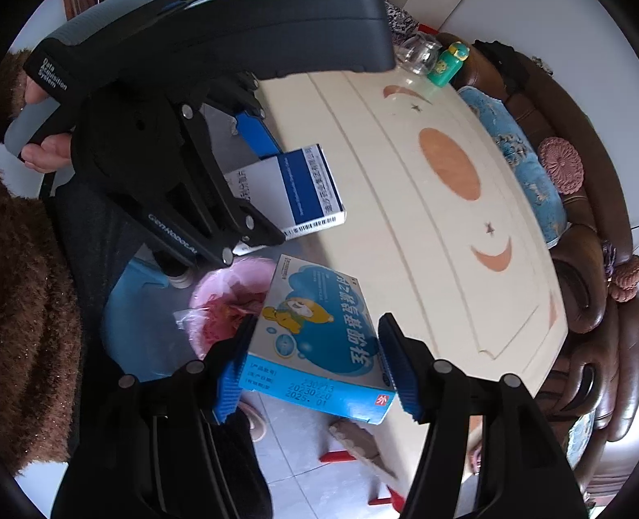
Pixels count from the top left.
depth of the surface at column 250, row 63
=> 4.7cm
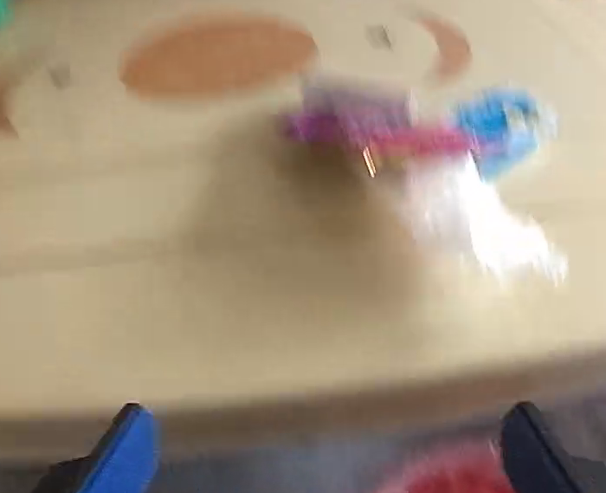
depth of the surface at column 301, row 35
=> 56.6cm
